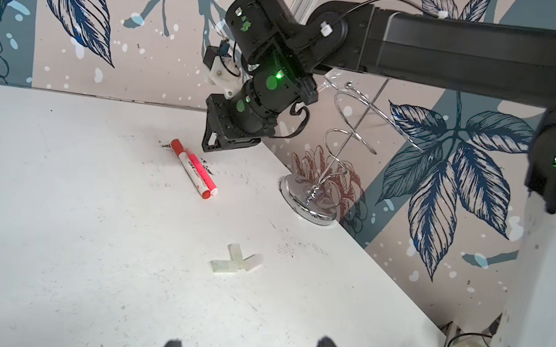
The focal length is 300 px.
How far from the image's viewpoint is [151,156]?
1.709 ft

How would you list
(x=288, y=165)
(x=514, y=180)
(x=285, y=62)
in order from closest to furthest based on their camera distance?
1. (x=285, y=62)
2. (x=514, y=180)
3. (x=288, y=165)

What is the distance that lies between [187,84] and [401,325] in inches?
26.69

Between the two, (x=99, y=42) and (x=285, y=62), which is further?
(x=99, y=42)

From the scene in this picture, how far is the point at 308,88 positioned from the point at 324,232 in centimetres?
37.0

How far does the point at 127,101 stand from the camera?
24.20 inches

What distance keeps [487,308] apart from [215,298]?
0.566 m

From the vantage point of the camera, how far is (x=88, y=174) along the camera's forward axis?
405mm

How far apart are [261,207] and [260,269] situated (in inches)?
6.07

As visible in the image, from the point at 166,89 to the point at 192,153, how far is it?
0.694 ft

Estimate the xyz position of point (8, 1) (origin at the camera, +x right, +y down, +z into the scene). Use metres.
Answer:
(-0.414, -0.248, 0.425)

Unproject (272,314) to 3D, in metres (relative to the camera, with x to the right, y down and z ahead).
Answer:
(-0.009, 0.181, 0.409)

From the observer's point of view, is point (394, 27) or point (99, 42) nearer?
point (394, 27)

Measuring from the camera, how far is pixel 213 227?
1.544 feet

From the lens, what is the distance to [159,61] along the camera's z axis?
66.3 cm

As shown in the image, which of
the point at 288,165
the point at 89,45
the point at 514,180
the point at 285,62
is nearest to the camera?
the point at 285,62

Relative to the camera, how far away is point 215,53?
1.461 feet

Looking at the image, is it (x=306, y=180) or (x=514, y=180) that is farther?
(x=306, y=180)

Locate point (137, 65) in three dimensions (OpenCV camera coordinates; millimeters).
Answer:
(-307, -220, 628)

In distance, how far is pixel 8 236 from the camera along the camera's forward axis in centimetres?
28.2

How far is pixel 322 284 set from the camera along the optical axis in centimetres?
52.1

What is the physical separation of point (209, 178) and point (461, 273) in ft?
1.789

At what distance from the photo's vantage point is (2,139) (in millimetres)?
364
